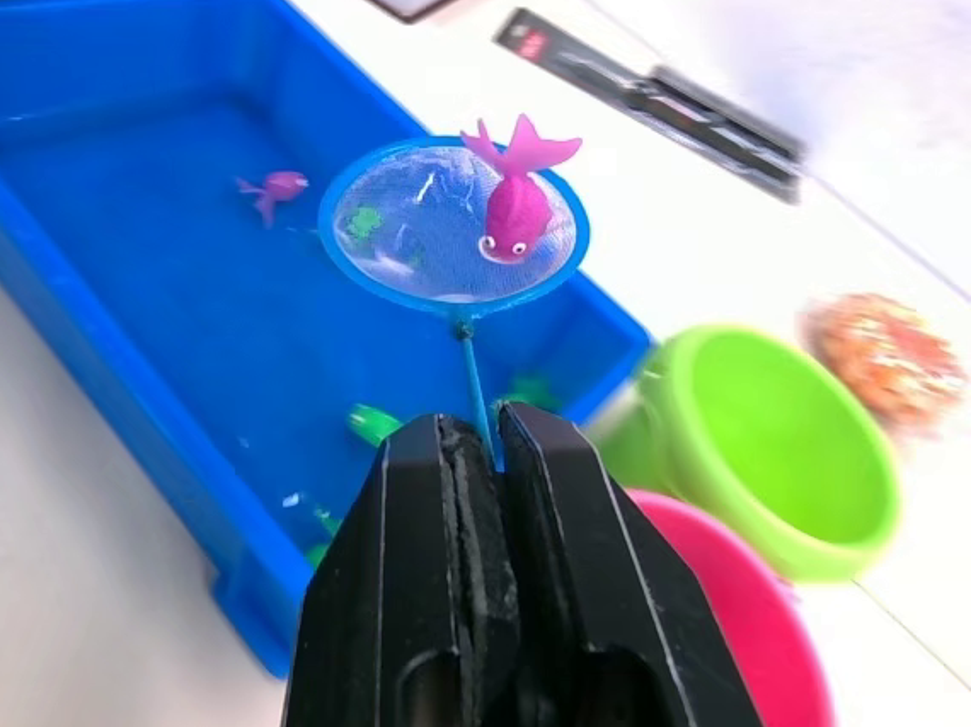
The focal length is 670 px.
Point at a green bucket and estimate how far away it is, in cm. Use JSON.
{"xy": [741, 429], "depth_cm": 31.6}
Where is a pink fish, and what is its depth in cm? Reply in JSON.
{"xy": [283, 186], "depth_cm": 34.0}
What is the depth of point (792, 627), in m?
0.218
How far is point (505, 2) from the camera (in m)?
0.618
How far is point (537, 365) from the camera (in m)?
0.315
